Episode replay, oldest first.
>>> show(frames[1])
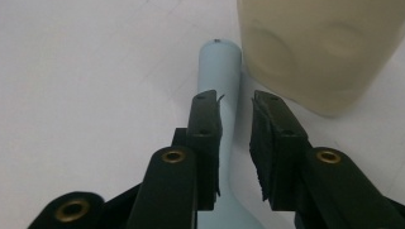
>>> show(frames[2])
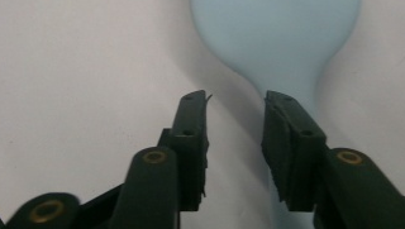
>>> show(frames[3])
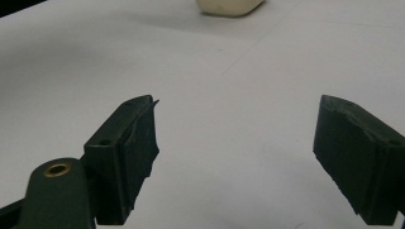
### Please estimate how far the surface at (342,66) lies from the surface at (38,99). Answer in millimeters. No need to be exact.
275 millimetres

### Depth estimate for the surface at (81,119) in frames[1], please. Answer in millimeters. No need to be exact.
217 millimetres

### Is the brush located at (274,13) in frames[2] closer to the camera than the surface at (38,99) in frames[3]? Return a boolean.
true

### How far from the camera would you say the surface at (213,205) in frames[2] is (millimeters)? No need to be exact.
137 millimetres

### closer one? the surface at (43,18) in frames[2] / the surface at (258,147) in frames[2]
the surface at (258,147) in frames[2]

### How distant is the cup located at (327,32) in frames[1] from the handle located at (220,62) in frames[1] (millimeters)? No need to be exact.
82 millimetres

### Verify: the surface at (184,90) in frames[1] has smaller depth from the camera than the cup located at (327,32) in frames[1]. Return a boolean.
false

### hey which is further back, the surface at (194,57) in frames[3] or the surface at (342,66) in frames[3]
the surface at (194,57) in frames[3]

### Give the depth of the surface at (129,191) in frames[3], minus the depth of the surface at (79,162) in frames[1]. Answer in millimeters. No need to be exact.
-124 millimetres

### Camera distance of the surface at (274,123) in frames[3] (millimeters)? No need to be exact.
186 millimetres

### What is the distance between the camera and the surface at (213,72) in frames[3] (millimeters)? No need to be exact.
248 millimetres

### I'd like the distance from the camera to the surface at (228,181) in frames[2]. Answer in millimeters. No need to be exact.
138 millimetres

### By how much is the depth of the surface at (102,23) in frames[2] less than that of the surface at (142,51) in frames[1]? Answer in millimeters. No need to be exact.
72 millimetres

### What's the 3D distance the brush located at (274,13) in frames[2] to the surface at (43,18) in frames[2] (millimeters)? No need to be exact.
143 millimetres

